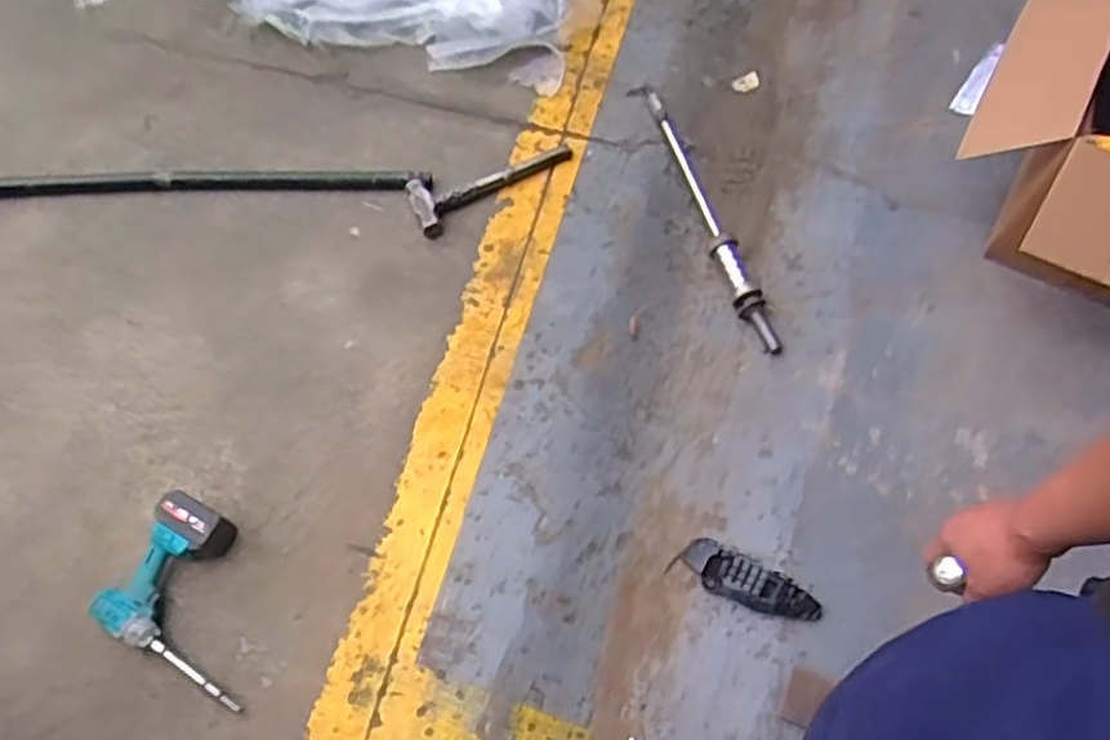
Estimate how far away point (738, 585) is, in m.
1.391
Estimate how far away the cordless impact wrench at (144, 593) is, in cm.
140.1
